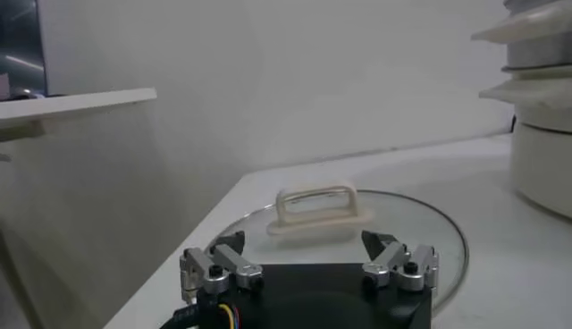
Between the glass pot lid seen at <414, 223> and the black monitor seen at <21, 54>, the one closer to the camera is the glass pot lid.
